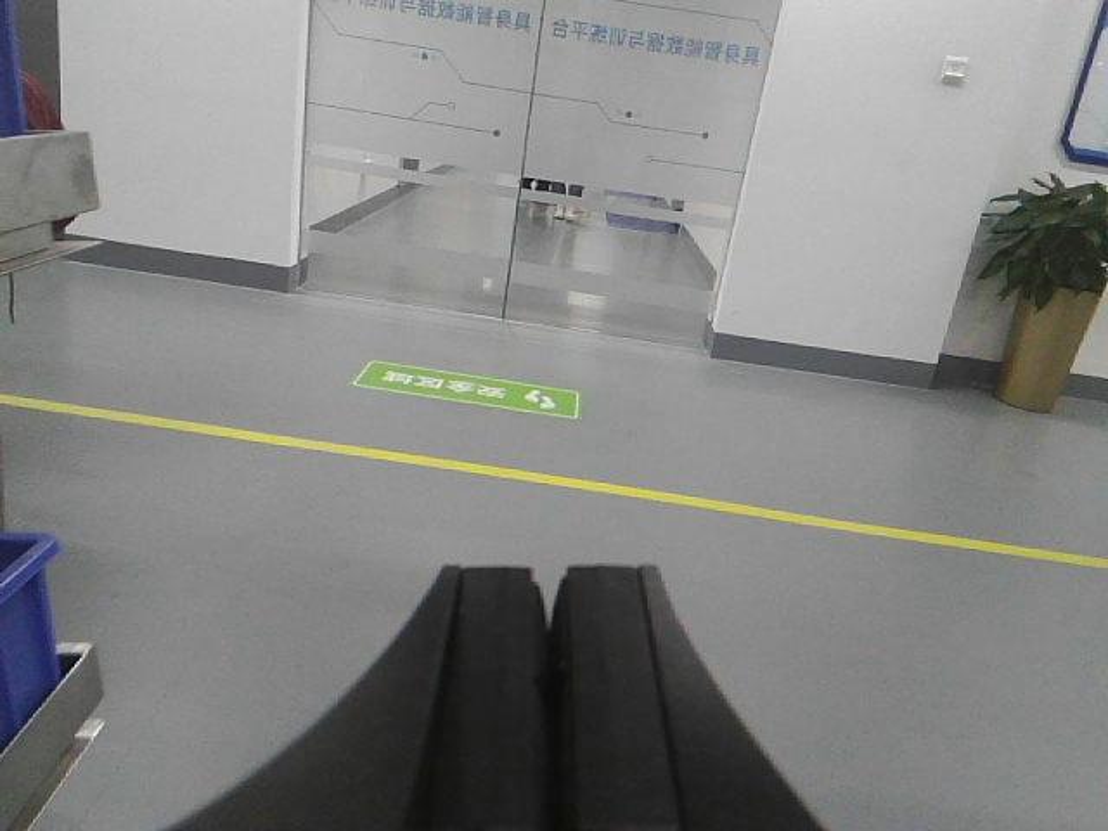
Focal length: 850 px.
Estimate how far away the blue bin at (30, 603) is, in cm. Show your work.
Actual size: about 18.5 cm
Edges: (30, 534), (30, 715)
Apparent size = 715 - 534 = 181 px
Distance = focal length * actual size / apparent size = 850 * 18.5 / 181 = 86.9 cm
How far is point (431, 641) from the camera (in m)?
0.104
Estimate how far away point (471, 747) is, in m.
0.090
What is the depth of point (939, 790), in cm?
142.7
